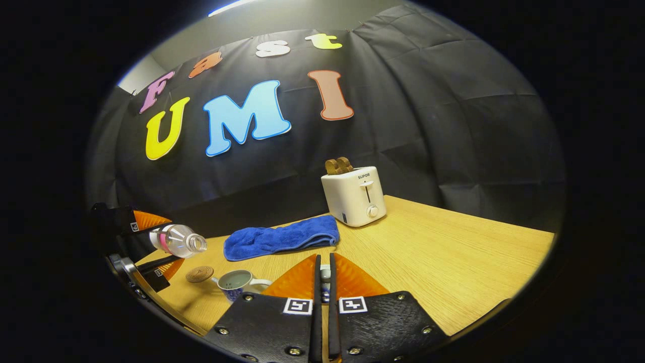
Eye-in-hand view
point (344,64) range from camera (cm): 67.2
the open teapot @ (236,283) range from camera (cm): 16.7
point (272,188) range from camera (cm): 60.9
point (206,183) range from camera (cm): 54.1
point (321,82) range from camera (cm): 64.0
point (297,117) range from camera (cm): 61.5
